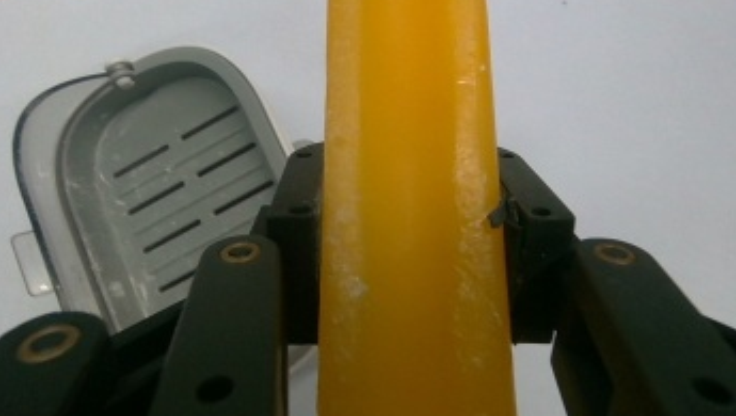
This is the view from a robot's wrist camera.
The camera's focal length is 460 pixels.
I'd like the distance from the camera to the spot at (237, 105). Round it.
7in
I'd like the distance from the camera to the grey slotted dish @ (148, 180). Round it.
7in
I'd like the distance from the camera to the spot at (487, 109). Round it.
3in
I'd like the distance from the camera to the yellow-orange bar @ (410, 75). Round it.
3in
